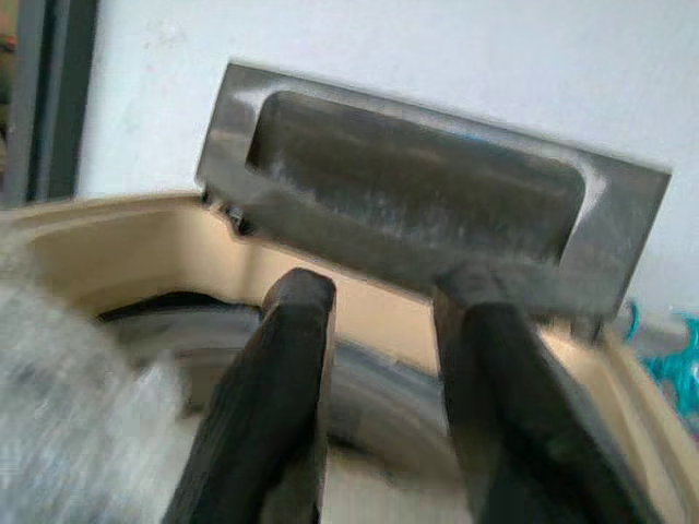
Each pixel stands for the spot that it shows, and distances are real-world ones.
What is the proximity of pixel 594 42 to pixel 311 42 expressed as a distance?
338 mm

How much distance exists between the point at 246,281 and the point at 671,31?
1.707ft

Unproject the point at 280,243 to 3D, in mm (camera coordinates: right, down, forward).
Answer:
(-69, -13, 438)

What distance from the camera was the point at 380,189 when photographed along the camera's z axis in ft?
1.379

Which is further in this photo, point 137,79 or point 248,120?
point 137,79

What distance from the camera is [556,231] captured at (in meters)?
0.369

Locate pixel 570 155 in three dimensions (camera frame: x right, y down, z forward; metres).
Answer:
(0.182, -0.084, 0.364)

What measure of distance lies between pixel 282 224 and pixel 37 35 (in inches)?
19.57

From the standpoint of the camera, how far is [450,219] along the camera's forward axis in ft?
1.321

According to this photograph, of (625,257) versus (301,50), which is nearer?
(625,257)

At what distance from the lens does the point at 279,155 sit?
44.1 centimetres

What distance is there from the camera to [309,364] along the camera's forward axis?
0.210 ft

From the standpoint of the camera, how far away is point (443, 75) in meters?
0.538

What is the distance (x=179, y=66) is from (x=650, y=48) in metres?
0.600

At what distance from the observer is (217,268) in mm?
451

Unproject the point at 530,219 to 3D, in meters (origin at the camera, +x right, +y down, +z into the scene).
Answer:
(0.154, -0.032, 0.377)

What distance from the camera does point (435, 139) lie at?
40.1 cm

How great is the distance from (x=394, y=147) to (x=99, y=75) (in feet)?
1.736

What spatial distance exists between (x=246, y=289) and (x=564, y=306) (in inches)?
11.67

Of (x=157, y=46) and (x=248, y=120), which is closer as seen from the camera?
(x=248, y=120)

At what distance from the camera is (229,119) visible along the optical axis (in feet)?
1.466
